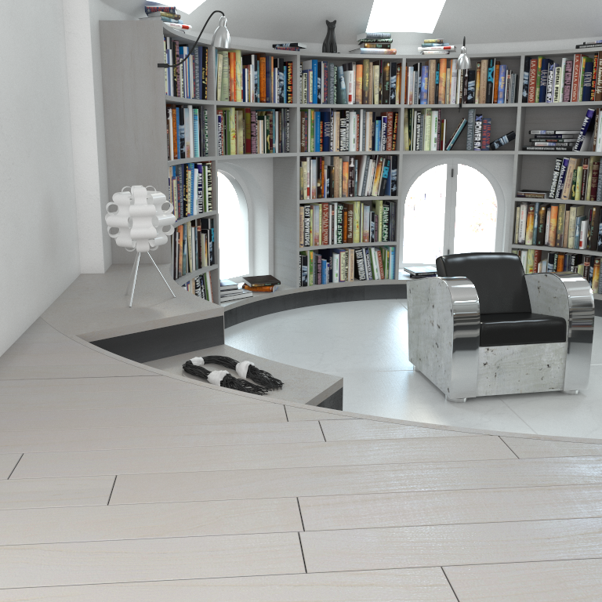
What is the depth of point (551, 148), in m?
5.680
